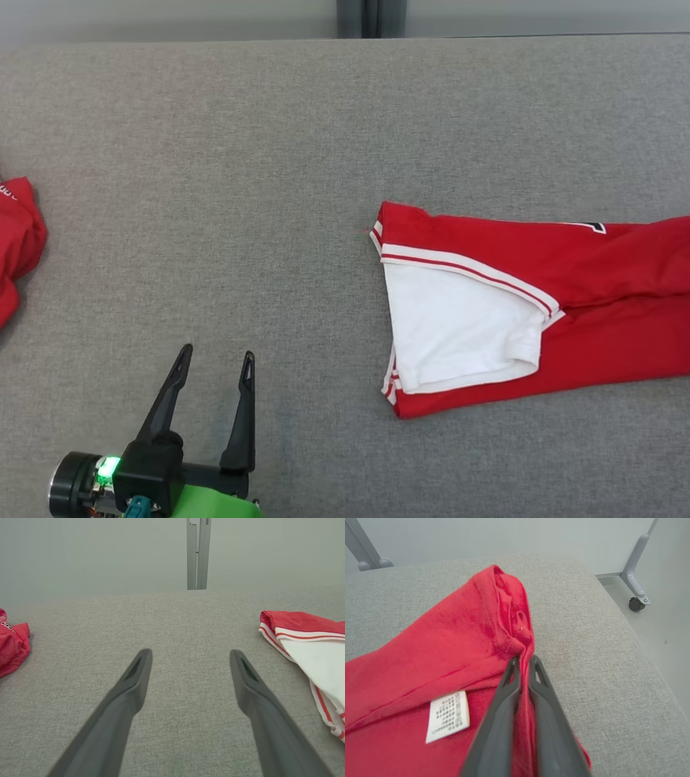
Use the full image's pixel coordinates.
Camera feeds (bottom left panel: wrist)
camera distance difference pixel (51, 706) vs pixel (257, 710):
13.1 centimetres
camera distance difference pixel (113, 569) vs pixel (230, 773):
54.4 centimetres
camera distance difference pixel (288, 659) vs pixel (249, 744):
6.8 centimetres
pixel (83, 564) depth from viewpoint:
67.9 centimetres
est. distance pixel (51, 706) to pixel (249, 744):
20.0 centimetres
